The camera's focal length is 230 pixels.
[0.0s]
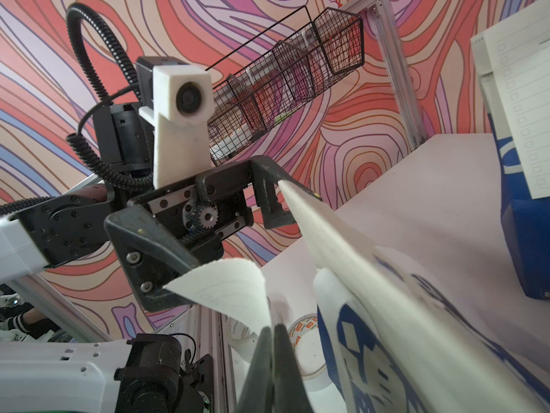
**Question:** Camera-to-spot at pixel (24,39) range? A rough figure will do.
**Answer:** 437mm.

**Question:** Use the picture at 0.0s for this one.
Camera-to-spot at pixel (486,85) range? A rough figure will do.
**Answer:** 206mm.

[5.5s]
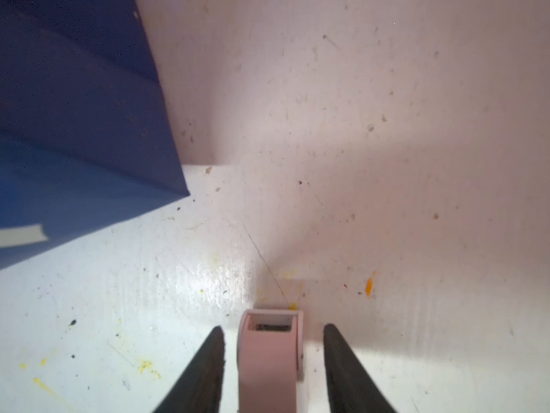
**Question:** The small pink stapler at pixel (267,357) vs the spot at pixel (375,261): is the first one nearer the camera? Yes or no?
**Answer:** Yes.

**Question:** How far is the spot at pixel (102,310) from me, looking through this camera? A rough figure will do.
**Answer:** 132mm.

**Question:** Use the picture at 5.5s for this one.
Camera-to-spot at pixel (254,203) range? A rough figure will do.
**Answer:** 111mm.

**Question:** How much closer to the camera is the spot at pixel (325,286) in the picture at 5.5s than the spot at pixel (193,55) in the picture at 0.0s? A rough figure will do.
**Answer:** 402mm.

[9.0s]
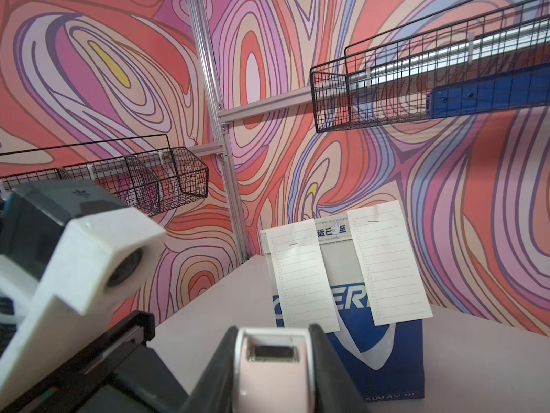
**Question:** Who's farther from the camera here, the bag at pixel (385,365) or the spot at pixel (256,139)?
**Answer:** The spot at pixel (256,139).

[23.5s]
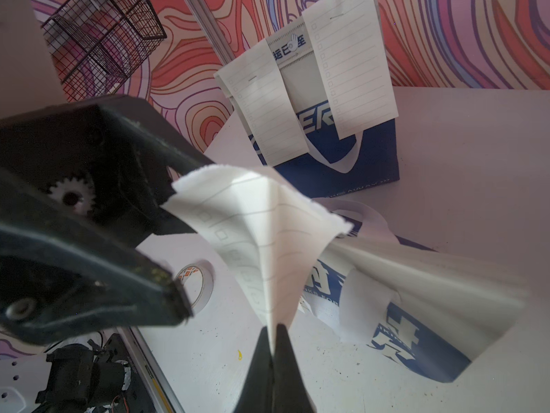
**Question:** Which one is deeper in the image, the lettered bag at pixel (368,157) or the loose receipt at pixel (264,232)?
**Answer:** The lettered bag.

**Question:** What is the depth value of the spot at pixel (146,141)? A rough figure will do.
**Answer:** 105mm.

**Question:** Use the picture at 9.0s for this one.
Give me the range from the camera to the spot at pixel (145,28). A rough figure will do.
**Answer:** 591mm.

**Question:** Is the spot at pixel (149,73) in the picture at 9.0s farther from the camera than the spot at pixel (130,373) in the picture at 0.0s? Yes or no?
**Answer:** Yes.

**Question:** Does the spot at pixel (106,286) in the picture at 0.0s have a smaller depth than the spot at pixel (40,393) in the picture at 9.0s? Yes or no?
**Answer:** No.

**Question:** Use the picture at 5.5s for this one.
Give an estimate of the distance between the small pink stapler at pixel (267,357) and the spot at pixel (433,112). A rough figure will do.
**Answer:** 113mm.

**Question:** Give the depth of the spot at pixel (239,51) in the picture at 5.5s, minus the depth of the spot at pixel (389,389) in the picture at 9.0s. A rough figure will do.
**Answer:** -237mm.

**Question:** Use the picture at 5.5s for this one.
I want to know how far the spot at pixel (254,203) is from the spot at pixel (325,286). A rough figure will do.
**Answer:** 51mm.

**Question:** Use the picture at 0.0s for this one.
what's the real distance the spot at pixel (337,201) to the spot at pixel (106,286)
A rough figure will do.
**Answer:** 644mm.

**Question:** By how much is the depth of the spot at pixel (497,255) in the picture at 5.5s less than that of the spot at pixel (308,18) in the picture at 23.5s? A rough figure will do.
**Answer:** 163mm.

